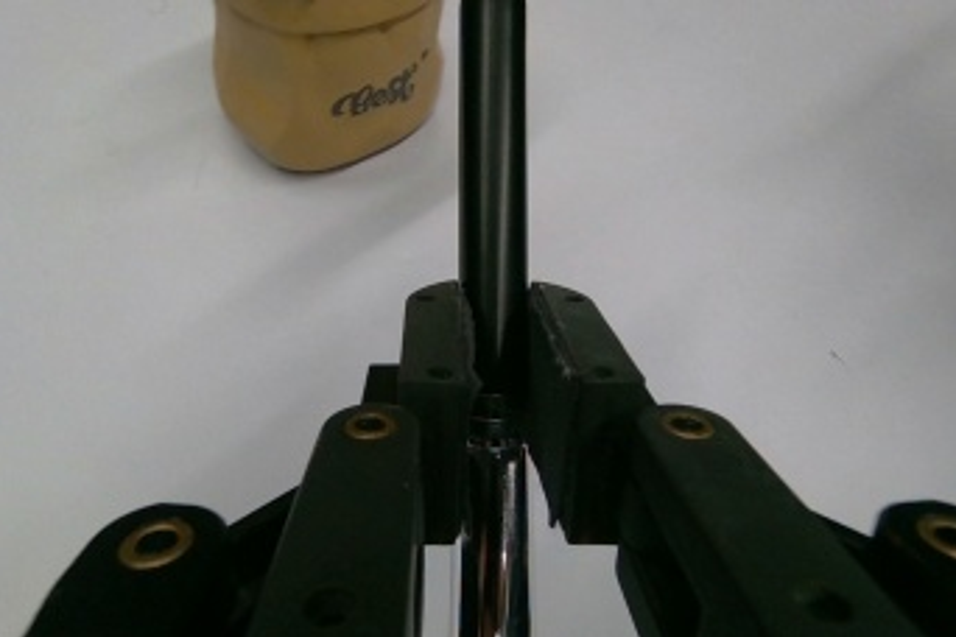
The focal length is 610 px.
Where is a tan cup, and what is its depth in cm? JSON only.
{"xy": [325, 62], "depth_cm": 18.4}
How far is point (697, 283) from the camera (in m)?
0.222
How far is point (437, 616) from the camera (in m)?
0.150
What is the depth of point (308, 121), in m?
0.200
